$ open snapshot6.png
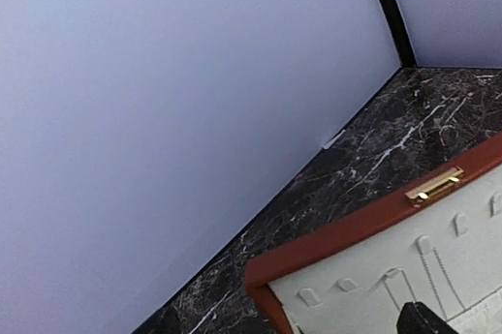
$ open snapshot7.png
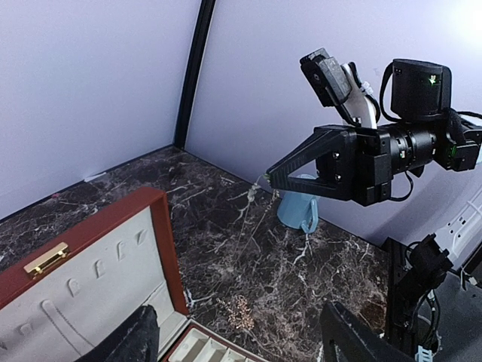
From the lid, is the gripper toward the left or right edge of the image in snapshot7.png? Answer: Right
